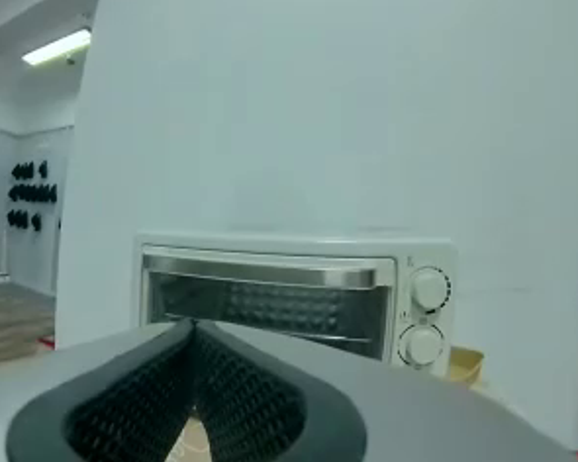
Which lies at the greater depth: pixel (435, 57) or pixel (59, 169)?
Pixel (59, 169).
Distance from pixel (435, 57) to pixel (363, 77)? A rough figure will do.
Around 20 cm.
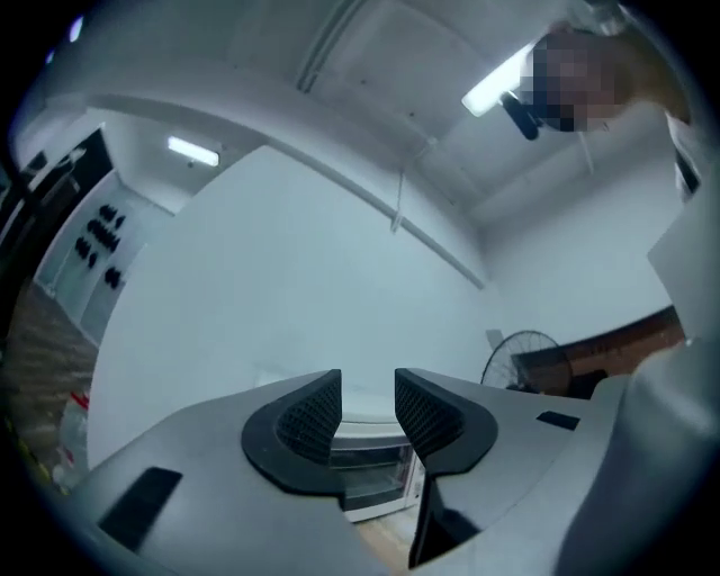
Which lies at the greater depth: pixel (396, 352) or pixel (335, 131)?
Pixel (335, 131).
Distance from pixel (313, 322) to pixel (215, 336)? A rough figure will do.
Around 35 cm.
